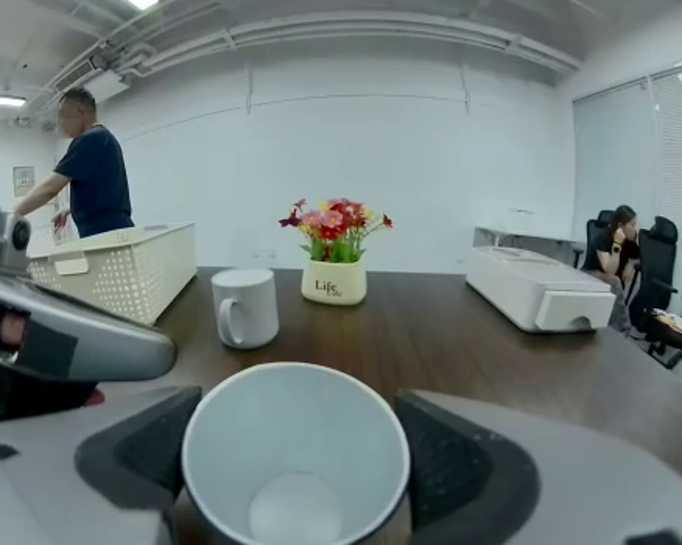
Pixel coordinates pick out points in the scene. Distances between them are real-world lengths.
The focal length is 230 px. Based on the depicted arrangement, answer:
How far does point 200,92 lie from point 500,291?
11.377ft

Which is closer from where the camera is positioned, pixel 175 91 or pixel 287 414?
pixel 287 414

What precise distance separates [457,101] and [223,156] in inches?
106.72

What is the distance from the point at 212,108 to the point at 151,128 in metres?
0.988

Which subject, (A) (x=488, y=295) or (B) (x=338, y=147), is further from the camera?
(B) (x=338, y=147)

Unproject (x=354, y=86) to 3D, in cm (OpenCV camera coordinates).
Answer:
(21.3, -199.4, 218.0)

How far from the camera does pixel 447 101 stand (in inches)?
86.40

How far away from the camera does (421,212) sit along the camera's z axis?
99.65 inches

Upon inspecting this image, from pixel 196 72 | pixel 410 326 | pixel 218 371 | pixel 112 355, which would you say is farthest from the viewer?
pixel 196 72

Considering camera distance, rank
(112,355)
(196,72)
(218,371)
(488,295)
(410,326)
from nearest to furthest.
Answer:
(112,355) → (218,371) → (410,326) → (488,295) → (196,72)

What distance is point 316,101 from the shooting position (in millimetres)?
2230

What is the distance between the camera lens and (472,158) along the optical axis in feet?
7.679

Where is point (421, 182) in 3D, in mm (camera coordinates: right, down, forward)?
(875, -950, 2442)

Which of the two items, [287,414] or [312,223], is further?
[312,223]

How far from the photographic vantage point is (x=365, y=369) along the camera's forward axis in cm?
26.1

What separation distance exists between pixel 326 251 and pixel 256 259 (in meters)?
2.519

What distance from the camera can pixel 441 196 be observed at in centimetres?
247.3

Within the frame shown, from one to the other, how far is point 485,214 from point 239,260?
295.2 centimetres

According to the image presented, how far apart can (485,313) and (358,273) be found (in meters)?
0.244

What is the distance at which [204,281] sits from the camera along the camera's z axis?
0.515 meters

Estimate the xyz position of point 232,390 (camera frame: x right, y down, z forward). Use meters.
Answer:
(-0.042, 0.047, 0.081)

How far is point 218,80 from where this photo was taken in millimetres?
2119

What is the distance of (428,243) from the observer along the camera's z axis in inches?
103.36
